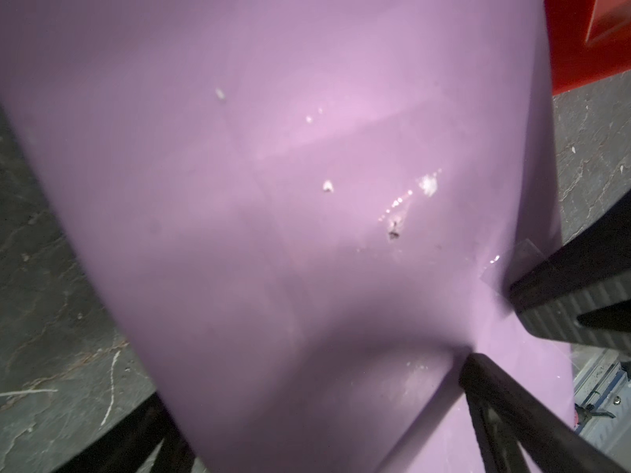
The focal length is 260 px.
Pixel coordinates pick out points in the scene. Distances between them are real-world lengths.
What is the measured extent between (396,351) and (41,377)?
14.1 centimetres

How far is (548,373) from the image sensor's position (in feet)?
0.343

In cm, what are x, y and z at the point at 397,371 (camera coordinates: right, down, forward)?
(2.5, 3.8, 7.9)

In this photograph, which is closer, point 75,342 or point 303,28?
point 303,28

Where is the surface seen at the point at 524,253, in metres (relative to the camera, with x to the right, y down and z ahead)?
(0.072, 0.005, 0.085)

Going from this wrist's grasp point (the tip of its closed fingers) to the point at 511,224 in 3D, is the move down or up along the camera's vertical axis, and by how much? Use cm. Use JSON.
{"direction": "up", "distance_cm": 5.0}

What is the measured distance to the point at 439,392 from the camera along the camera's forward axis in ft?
0.289

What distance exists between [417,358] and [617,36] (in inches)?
6.93

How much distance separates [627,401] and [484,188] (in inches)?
17.41

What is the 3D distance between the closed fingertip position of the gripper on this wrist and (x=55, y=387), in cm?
11.7

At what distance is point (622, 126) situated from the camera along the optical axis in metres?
0.208

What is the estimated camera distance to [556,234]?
0.292 feet

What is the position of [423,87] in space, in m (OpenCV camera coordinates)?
(0.020, -0.026, 0.046)

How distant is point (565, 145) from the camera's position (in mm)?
190

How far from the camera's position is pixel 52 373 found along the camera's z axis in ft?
0.394

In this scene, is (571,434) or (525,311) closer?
(571,434)

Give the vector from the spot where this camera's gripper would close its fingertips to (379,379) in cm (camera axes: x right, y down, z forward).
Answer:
(1.1, -0.8, -1.9)

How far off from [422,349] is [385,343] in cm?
1.5

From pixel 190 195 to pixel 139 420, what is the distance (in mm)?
59

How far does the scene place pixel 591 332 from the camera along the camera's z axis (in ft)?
0.242

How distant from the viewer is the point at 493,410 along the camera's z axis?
78 mm

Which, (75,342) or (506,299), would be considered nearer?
(506,299)

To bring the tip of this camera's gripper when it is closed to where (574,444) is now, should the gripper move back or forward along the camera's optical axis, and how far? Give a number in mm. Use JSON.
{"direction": "back", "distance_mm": 41}

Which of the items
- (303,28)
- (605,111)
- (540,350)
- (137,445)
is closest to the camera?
(303,28)

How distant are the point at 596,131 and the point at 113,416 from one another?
368mm

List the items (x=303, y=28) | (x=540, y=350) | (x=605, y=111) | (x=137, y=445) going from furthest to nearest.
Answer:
(x=605, y=111) > (x=540, y=350) > (x=137, y=445) > (x=303, y=28)

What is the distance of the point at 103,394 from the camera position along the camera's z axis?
127 mm
